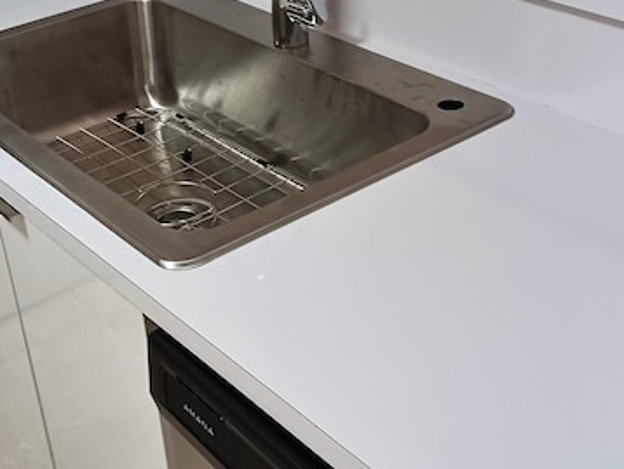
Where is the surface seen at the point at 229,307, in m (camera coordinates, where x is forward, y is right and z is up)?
(1.01, -0.08, -0.07)

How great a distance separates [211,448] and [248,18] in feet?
2.62

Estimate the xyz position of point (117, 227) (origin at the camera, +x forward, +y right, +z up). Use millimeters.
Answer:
(1137, -206, 7)

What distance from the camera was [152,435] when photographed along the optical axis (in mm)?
1223

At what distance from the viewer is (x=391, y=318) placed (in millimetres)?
991

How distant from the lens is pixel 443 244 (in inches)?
43.3

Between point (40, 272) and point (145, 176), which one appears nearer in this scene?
point (40, 272)

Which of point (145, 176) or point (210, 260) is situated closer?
point (210, 260)

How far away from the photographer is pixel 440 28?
144cm

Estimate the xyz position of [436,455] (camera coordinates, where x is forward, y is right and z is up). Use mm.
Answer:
(840, 95, -168)

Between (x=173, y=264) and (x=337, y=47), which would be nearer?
(x=173, y=264)

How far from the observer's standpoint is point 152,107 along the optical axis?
1.79m

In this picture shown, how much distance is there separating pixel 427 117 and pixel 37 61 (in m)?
0.69

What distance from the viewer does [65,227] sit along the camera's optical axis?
3.80 ft

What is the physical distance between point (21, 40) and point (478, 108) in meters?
0.74

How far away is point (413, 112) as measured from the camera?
53.6 inches

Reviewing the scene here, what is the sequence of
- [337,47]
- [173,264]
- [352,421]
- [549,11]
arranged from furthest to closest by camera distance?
1. [337,47]
2. [549,11]
3. [173,264]
4. [352,421]

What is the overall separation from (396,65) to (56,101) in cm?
59

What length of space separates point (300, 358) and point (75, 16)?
3.14 feet

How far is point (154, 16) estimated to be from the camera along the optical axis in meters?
1.75

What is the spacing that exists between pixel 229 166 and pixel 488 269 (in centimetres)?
64

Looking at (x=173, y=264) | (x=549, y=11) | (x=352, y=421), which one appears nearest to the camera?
(x=352, y=421)

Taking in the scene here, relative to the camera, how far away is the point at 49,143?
66.8 inches
